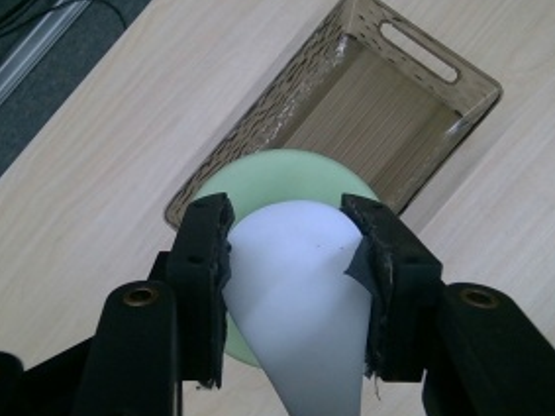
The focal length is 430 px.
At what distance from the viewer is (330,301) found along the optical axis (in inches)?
3.53

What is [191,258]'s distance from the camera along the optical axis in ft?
0.262

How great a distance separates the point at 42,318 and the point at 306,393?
0.447 metres

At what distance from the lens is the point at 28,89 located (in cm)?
113.2

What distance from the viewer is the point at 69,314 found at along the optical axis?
43.7cm

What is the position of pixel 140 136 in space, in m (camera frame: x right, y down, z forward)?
(-0.148, -0.077, 0.448)

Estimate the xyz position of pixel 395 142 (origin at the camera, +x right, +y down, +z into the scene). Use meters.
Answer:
(0.115, -0.065, 0.427)

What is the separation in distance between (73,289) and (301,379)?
0.422 meters

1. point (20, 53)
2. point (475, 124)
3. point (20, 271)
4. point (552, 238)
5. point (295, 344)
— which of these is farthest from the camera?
point (20, 53)

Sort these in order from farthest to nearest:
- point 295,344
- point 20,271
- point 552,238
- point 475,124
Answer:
1. point 20,271
2. point 552,238
3. point 475,124
4. point 295,344

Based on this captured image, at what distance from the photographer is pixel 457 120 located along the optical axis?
0.425 meters

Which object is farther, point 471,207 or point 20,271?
point 20,271

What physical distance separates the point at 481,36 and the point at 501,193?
6.14 inches

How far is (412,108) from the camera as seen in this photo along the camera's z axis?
0.429m

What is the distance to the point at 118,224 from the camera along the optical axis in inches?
17.39

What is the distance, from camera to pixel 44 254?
1.459ft

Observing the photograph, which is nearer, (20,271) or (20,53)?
(20,271)

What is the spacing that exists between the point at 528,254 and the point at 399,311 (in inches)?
15.47

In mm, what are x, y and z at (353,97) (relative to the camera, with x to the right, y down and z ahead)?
(76, -111, 433)

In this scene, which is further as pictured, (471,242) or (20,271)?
(20,271)

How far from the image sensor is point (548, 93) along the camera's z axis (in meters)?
0.422

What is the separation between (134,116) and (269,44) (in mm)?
164

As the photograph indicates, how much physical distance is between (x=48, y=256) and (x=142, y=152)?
6.02 inches
